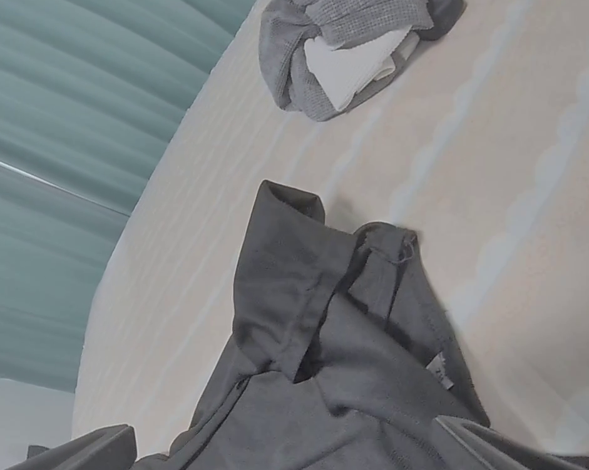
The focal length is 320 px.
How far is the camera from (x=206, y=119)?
778 mm

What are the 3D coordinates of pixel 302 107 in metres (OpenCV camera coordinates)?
(0.009, -0.137, 0.341)

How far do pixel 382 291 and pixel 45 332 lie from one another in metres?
2.285

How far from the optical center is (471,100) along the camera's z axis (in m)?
0.197

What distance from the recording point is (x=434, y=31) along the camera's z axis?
0.239m

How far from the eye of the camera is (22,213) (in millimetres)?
1299

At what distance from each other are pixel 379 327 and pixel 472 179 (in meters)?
0.102

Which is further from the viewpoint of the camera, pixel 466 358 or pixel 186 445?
pixel 186 445

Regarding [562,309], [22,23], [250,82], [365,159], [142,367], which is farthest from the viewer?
[22,23]

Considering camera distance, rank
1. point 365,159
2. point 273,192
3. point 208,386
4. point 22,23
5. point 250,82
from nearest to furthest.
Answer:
point 273,192 → point 365,159 → point 208,386 → point 250,82 → point 22,23

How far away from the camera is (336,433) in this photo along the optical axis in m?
0.168

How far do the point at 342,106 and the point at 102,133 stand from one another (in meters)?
1.401

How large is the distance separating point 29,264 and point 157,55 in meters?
1.274

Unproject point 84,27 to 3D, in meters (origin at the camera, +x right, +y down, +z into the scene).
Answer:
(-0.835, -0.871, 1.051)

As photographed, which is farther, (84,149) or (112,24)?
(84,149)

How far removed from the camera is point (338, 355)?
188 mm

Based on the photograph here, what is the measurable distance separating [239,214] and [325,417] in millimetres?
268

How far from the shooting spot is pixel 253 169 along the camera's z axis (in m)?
0.415

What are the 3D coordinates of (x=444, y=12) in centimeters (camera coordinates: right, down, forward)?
(12.5, -18.6, 22.9)

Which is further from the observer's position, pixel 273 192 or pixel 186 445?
pixel 186 445

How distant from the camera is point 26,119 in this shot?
1122 mm

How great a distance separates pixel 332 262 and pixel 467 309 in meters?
0.079

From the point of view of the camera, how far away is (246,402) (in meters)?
0.238
